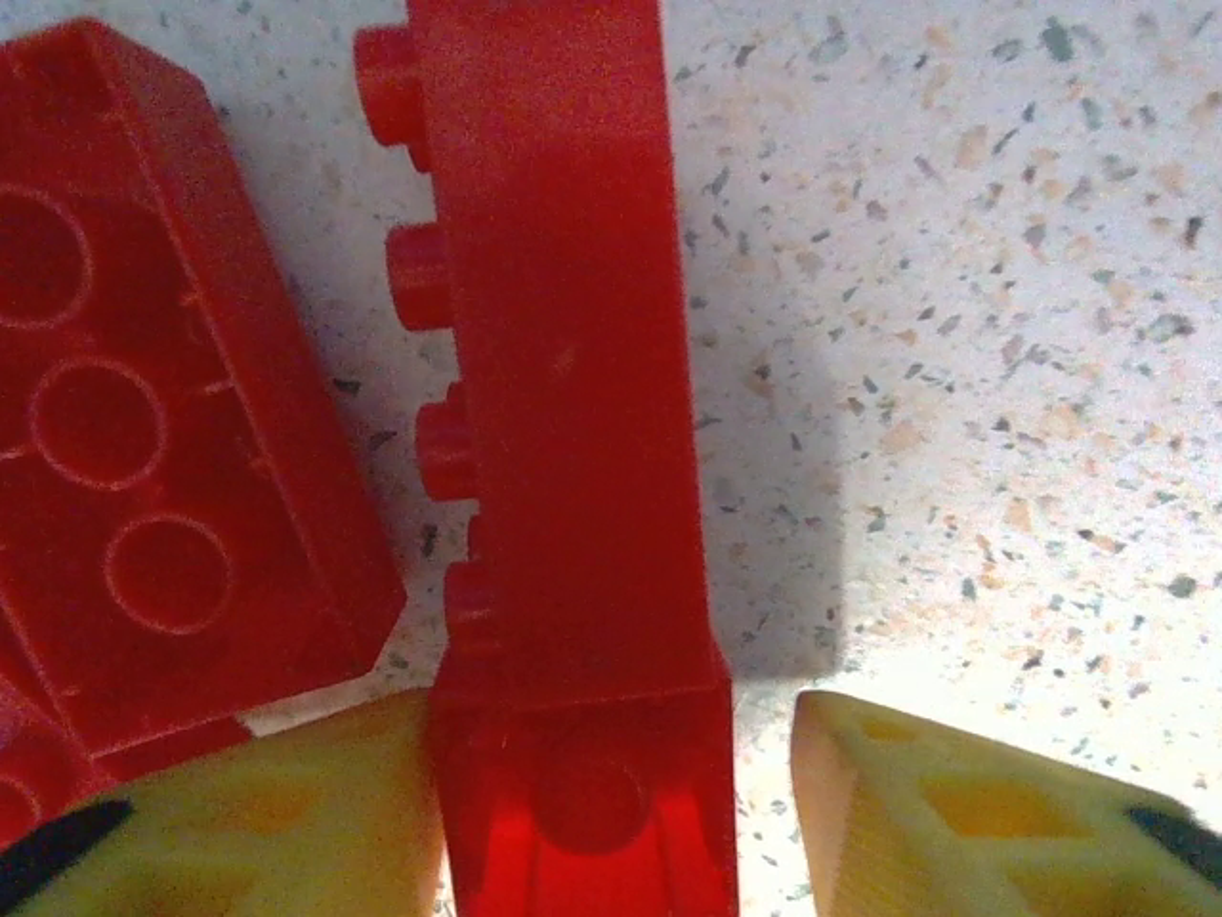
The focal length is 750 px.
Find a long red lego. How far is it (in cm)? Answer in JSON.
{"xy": [554, 383], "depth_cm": 6.3}
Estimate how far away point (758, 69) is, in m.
0.086
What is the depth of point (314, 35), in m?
0.083
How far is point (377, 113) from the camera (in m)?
0.064
